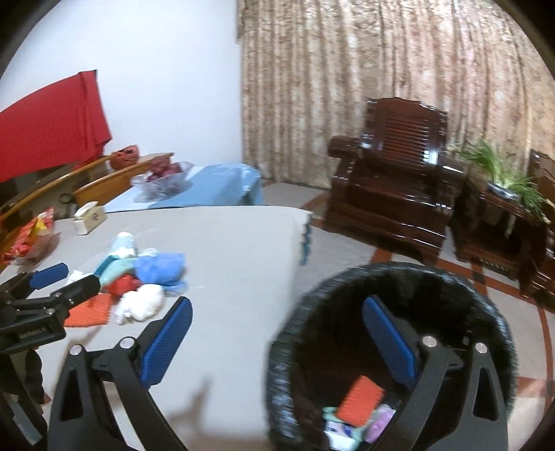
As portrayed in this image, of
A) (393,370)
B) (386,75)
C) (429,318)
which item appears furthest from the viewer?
(386,75)

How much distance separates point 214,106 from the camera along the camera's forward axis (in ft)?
6.488

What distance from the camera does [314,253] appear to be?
1.231 meters

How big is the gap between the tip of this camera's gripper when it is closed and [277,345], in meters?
0.105

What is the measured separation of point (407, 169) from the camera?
54.26 inches

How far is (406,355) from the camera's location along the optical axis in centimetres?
6.3

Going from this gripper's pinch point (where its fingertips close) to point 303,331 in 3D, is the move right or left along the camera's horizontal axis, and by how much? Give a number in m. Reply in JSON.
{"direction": "right", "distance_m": 0.028}

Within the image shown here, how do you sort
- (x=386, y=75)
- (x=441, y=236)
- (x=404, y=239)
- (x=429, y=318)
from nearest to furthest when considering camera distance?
1. (x=429, y=318)
2. (x=441, y=236)
3. (x=404, y=239)
4. (x=386, y=75)

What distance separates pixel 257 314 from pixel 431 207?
3.673ft

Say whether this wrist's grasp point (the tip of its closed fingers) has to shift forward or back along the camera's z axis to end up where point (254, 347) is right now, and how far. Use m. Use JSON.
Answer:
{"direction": "forward", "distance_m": 0.100}

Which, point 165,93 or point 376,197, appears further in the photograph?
point 165,93

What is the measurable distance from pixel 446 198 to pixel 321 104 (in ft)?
4.975

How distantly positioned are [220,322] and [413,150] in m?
1.740

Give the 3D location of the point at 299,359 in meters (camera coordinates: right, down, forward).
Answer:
(0.024, 0.133, 0.203)

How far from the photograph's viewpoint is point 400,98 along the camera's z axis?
126.9cm

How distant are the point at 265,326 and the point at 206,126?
7.561 feet

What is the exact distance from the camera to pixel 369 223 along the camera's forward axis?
3.953ft

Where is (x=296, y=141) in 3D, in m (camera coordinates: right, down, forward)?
(0.205, -1.030, 2.140)

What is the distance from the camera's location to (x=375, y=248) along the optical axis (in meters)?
1.227

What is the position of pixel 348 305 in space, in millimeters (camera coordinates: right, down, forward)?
(102, 100, 286)

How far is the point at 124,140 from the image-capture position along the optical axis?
4.289 ft

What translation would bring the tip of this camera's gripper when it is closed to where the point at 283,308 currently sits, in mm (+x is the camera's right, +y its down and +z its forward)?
(7, 62, 154)

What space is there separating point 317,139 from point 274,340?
2161 millimetres

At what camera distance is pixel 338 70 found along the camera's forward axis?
5.014 ft

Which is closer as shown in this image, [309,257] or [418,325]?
[418,325]

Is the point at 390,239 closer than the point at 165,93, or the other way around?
the point at 390,239

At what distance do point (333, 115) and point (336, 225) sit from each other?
1201 millimetres
